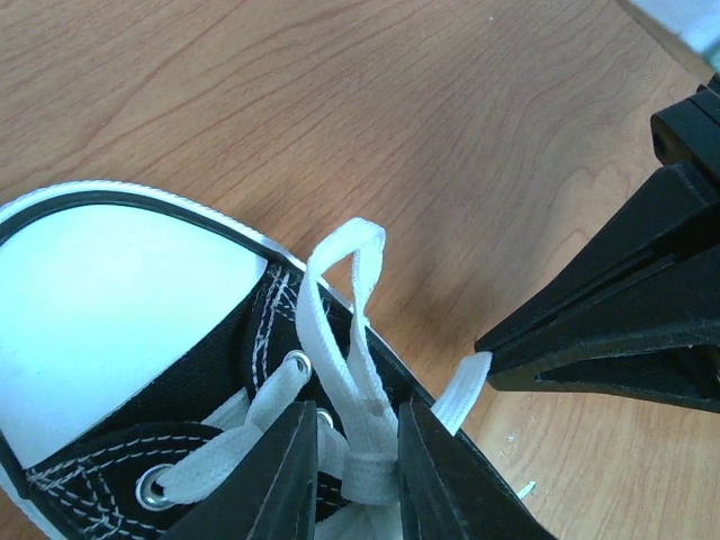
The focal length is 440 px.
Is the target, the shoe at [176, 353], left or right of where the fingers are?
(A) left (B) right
A
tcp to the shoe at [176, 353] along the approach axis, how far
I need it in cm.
0.9 centimetres.
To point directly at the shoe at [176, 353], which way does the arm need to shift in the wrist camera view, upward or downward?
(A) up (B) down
A
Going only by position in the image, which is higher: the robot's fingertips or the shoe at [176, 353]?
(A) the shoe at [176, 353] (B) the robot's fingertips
A
